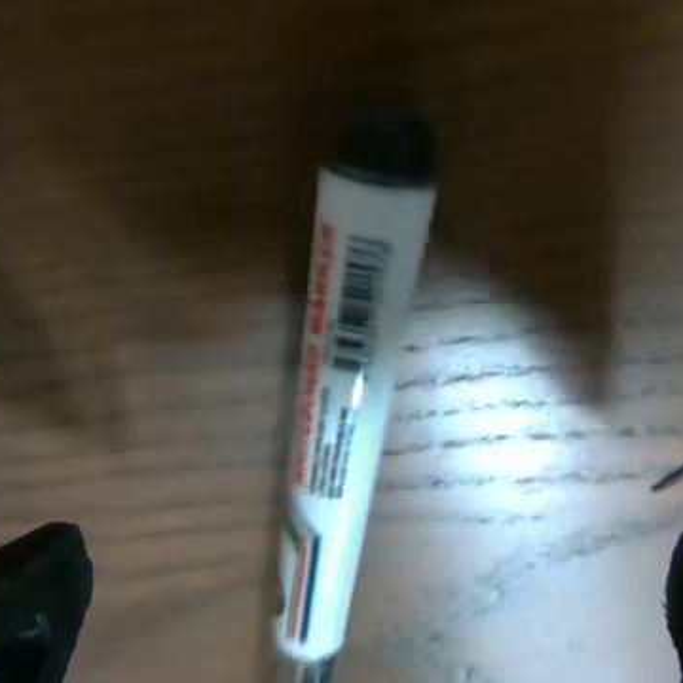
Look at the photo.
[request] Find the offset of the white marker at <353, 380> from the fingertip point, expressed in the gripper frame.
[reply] Left by 0.2 cm / up by 2.9 cm / forward by 0.6 cm.
